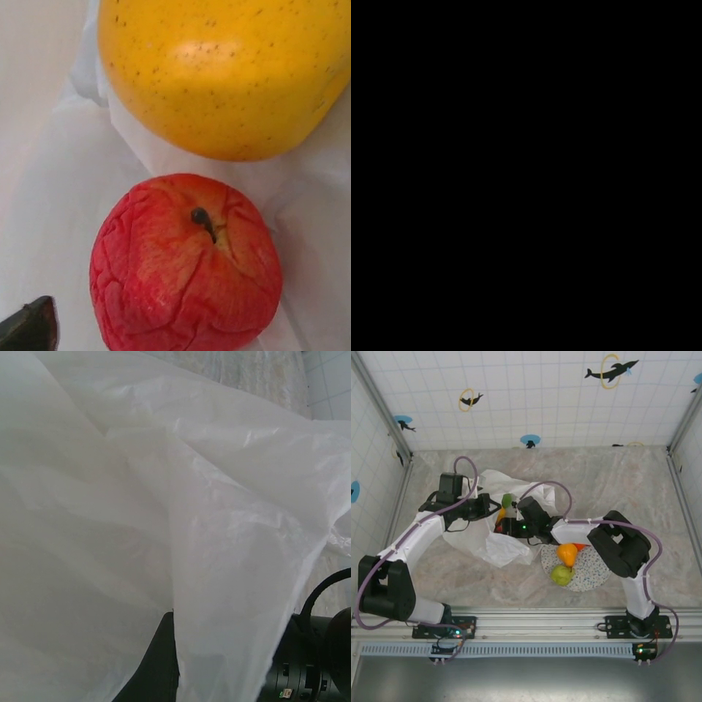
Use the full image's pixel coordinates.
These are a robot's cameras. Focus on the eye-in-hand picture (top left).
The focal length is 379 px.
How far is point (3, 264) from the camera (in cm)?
28.5
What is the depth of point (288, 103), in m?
0.10
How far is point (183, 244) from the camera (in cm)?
10.5
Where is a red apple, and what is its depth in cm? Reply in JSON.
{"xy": [183, 269], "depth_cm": 10.0}
